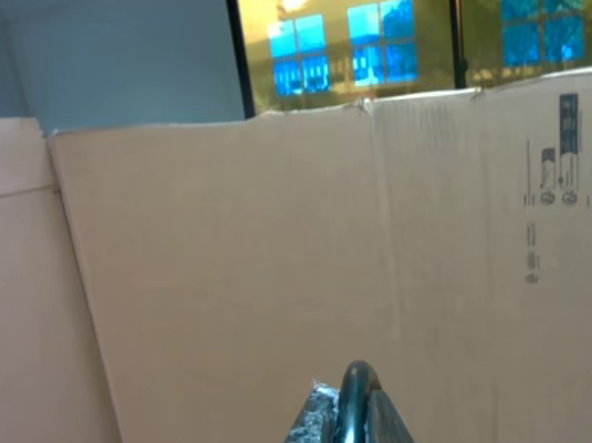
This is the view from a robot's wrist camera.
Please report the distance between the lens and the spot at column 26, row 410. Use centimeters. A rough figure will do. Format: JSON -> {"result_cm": 105}
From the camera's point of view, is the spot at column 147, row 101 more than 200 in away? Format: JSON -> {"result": false}
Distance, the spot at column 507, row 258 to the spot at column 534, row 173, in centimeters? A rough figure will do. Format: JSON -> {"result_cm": 11}
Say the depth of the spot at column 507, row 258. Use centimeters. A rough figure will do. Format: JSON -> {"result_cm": 60}
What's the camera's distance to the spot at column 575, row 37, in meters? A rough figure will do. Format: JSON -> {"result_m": 2.58}
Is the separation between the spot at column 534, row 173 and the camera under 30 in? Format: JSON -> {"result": true}
